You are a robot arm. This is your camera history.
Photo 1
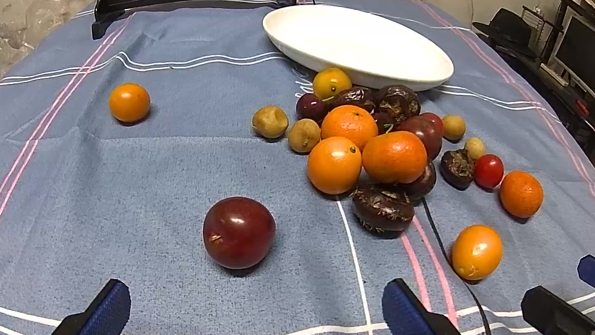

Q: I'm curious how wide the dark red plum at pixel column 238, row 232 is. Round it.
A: Probably around 4 centimetres.
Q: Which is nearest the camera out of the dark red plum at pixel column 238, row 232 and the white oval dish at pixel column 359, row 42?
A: I'd say the dark red plum.
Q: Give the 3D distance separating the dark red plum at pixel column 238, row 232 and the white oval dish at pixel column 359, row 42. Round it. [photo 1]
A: About 38 centimetres apart.
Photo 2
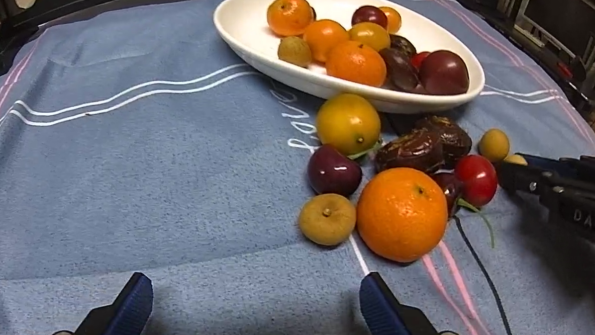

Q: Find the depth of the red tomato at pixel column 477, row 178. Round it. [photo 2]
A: It's about 15 centimetres away.
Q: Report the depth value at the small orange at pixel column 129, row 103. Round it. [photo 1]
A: 25 centimetres from the camera.
